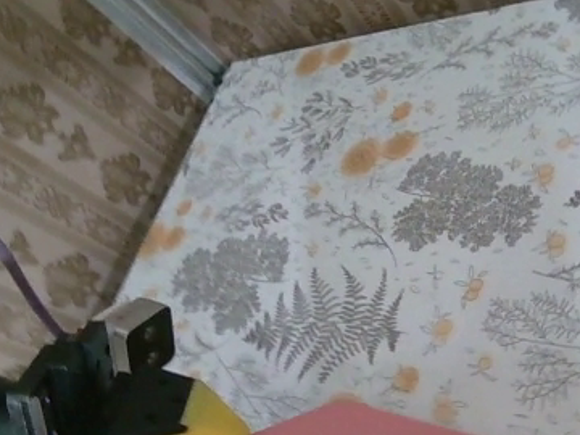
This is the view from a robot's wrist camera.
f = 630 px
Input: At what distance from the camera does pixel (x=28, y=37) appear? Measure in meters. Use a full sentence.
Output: The camera is separated from pixel (x=28, y=37) by 0.730 m.
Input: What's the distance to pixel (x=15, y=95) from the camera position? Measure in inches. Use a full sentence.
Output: The distance from the camera to pixel (x=15, y=95) is 28.4 in.
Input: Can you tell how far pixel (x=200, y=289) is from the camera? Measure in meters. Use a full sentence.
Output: Pixel (x=200, y=289) appears at a camera distance of 0.625 m.
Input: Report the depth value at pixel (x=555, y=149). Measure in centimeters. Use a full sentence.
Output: The estimated depth of pixel (x=555, y=149) from the camera is 44.2 cm.
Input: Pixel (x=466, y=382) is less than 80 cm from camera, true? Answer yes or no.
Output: yes
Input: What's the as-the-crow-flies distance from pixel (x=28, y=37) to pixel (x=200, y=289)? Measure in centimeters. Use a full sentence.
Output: The 3D distance between pixel (x=28, y=37) and pixel (x=200, y=289) comes to 34.9 cm.
